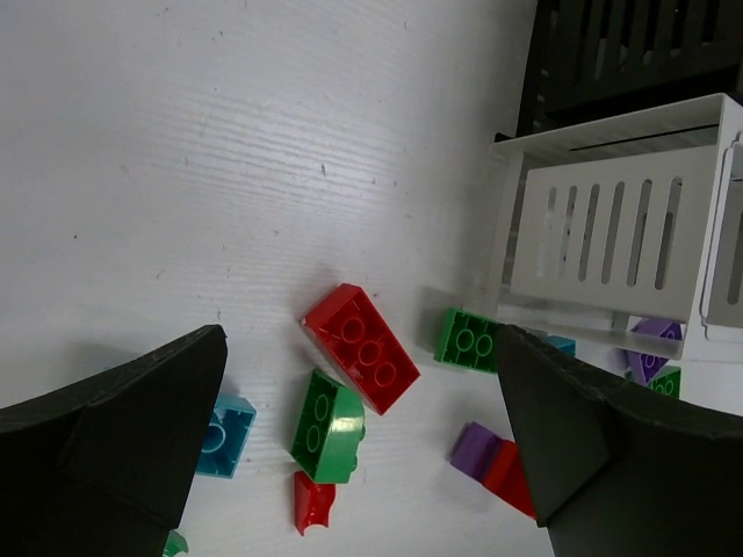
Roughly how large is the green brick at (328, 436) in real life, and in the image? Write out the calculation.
Real size ≈ 4.8 cm
Endpoints: (316, 483), (342, 386)
Apparent size = √((342 − 316)² + (483 − 386)²) = 100 px
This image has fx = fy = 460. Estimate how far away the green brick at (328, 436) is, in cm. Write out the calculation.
Depth = focal length × real size ÷ apparent size = 460 × 4.8 ÷ 100 = 22.1 cm
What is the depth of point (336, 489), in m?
0.256
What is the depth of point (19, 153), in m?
0.168
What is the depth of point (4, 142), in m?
0.165
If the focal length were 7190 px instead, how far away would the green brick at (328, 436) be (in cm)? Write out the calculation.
Depth = focal length × real size ÷ apparent size = 7190 × 4.8 ÷ 100 = 345.1 cm
